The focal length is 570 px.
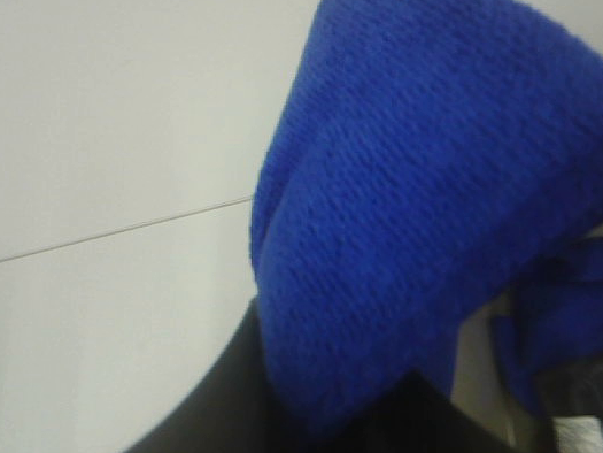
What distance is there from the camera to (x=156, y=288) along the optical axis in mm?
620

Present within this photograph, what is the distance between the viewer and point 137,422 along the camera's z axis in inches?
22.84

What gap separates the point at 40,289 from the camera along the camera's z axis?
0.690m

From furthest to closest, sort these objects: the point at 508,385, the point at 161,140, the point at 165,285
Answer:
the point at 161,140 > the point at 165,285 > the point at 508,385

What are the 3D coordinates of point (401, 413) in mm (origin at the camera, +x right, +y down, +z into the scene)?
(13, 24, 77)

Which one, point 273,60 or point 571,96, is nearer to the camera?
point 571,96

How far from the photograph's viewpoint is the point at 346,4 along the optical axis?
84mm

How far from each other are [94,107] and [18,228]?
0.181 meters

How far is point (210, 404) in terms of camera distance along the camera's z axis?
8.0 cm

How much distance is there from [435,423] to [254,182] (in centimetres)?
54.2

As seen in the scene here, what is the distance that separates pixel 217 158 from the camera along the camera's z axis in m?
0.638

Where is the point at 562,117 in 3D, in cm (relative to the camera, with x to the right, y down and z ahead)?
(3.1, -1.3, 6.9)

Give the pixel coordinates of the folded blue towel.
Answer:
(437, 197)

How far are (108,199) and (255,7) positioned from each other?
0.955ft

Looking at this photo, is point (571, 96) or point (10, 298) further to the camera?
point (10, 298)

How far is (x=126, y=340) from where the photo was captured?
0.615m

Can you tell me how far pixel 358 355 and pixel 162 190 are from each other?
60.3 cm

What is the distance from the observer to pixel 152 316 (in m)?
0.611
